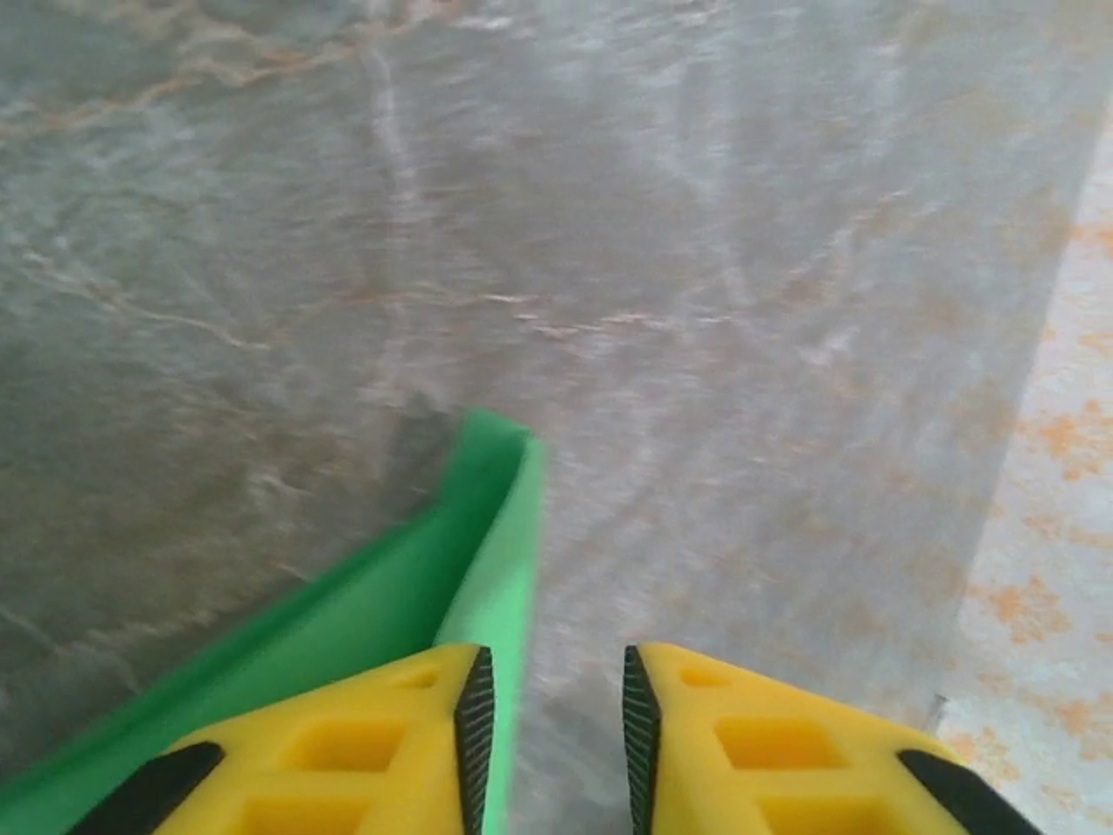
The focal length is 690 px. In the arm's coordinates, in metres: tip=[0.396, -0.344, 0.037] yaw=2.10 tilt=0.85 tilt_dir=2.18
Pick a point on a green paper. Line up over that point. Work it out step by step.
Green paper: pixel (446, 578)
Where the gripper would land: (470, 617)
Error right in the image: about -0.004 m
Error up in the image: about 0.008 m
Image right, in the arm's axes = (cos(yaw), sin(yaw)) = (cos(2.10), sin(2.10)) = (-0.505, 0.863)
Image up, in the arm's axes = (-sin(yaw), cos(yaw)) = (-0.863, -0.505)
Move = error right * image right + error up * image up = -0.004 * (-0.505, 0.863) + 0.008 * (-0.863, -0.505) = (-0.005, -0.007) m
Goal = tip + move = (0.396, -0.344) + (-0.005, -0.007) = (0.391, -0.351) m
Distance to move = sqrt((-0.005)^2 + (-0.007)^2) = 0.009 m
Lined up before moving (within 0.02 m)? 0.009 < 0.02, so yes
